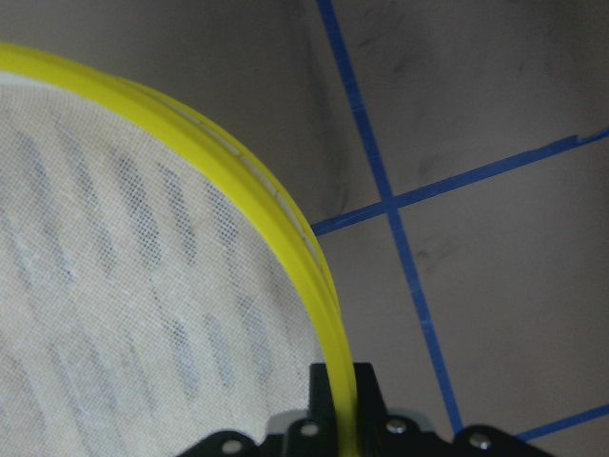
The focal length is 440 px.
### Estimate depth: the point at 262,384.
The depth is 156 millimeters.

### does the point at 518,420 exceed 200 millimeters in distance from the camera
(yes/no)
Yes.

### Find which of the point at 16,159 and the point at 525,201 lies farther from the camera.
Looks like the point at 525,201.

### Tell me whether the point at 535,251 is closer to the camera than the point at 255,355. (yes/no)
No.

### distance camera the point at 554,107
The point at 554,107 sits about 336 millimeters away.

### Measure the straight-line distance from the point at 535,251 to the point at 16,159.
Straight line: 357 millimeters.

